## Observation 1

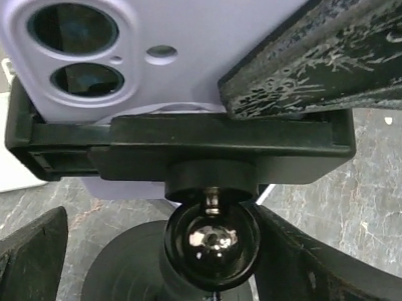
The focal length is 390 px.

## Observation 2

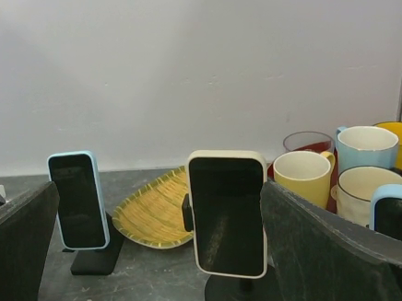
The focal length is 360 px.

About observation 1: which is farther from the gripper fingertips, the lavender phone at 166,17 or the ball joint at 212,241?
The lavender phone.
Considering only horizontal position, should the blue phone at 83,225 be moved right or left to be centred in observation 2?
Right.
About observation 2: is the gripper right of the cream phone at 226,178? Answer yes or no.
No.
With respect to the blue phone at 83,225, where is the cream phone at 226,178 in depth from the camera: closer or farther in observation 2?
Closer.
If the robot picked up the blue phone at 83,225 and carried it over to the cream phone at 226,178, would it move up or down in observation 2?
Up.
